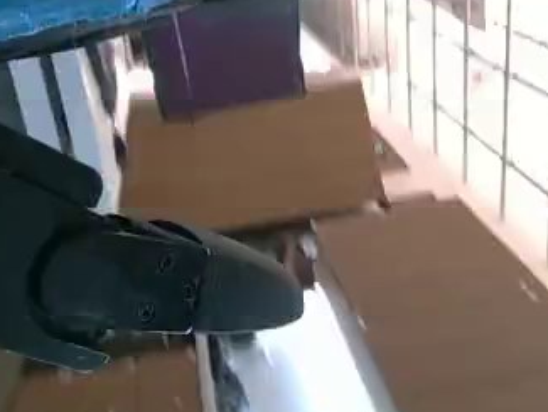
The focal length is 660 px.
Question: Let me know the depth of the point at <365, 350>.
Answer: About 275.3 cm

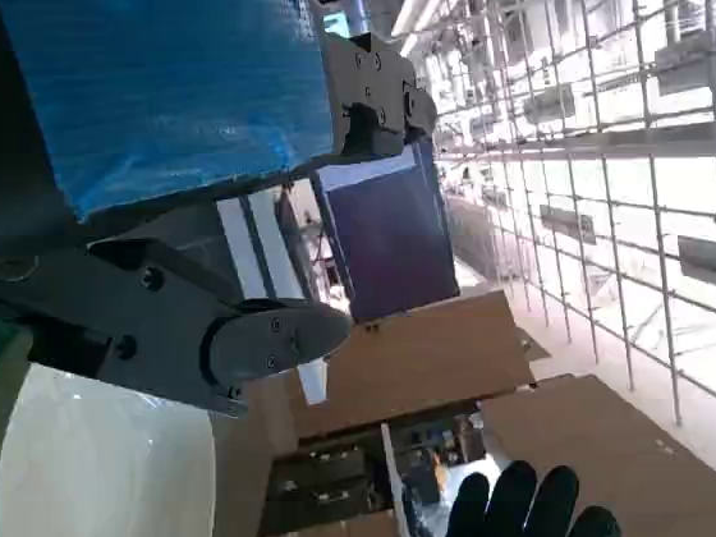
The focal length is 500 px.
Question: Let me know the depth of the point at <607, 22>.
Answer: About 334.3 cm

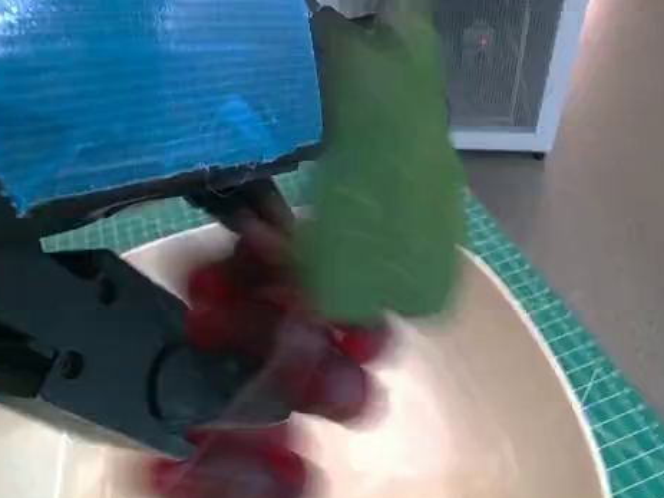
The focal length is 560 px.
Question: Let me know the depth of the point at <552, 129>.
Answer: About 170.5 cm

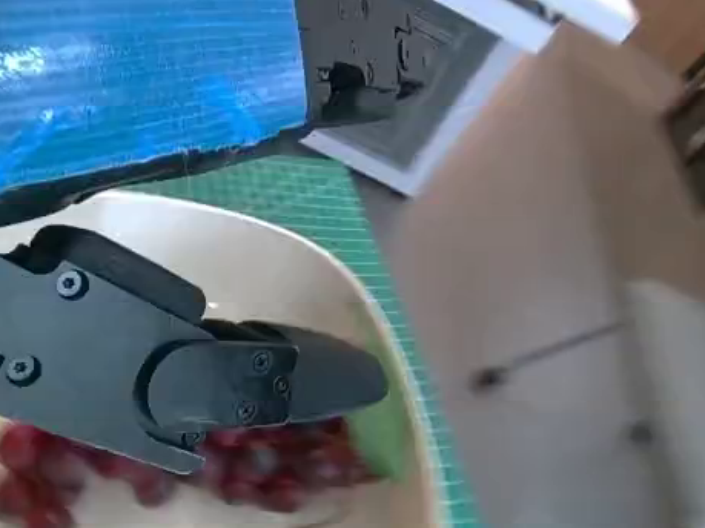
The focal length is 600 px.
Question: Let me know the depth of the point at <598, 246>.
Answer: About 227.4 cm

